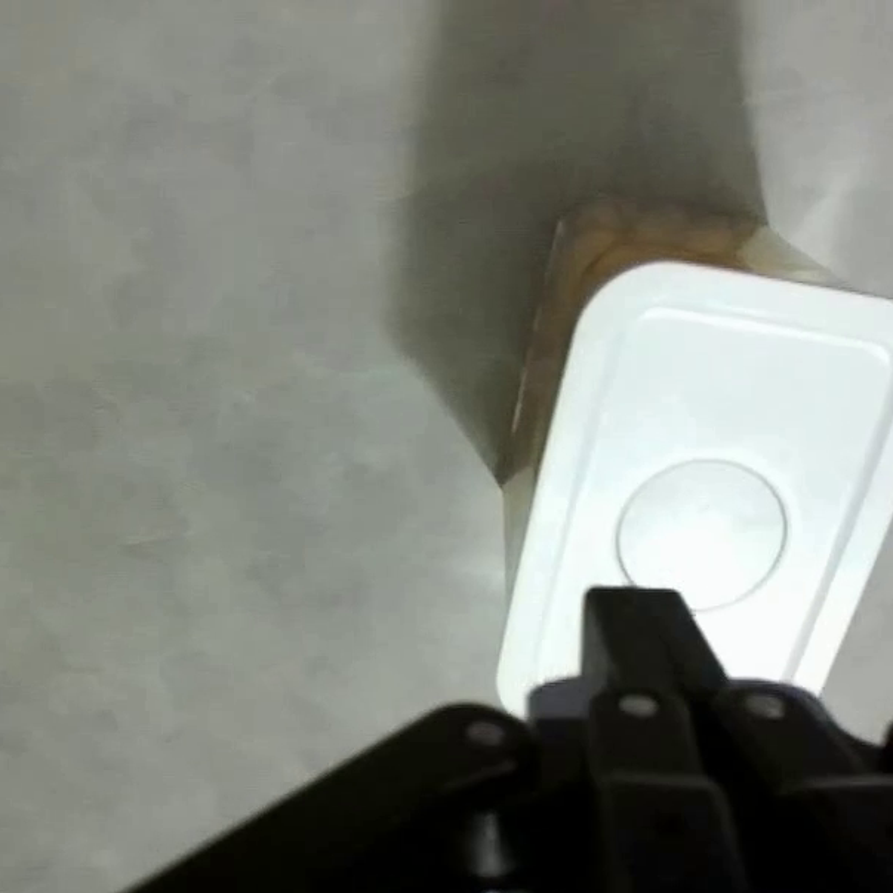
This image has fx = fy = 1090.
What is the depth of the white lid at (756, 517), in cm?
33.2
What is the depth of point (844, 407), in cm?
31.2
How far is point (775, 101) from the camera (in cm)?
42.5
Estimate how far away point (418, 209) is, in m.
0.448
